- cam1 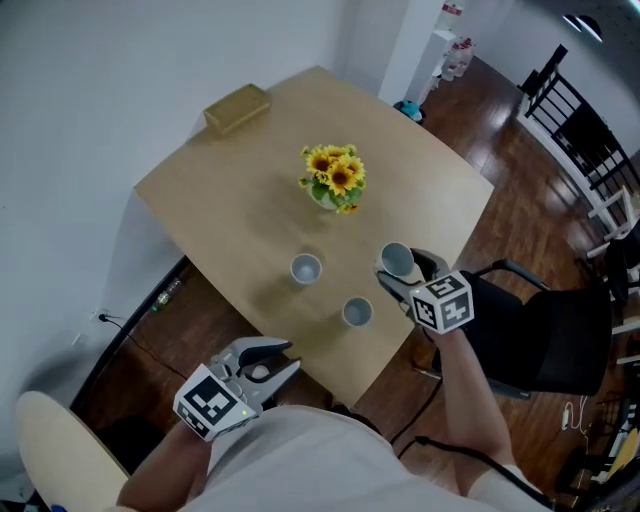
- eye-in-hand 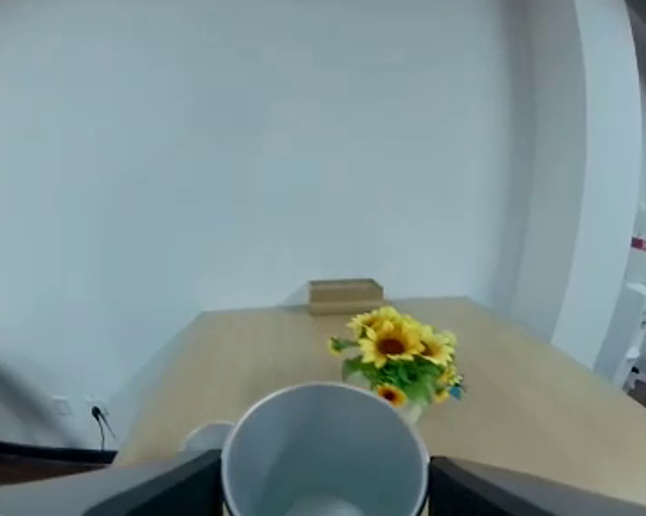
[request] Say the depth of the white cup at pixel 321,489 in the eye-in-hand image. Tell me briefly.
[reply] Approximately 88 mm.
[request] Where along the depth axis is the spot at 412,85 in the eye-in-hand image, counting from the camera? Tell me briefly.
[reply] 841 mm from the camera.
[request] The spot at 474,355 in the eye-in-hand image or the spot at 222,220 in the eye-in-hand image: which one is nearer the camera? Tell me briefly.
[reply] The spot at 474,355 in the eye-in-hand image, it seems.
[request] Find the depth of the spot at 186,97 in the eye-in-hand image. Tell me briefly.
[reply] Looks like 766 mm.
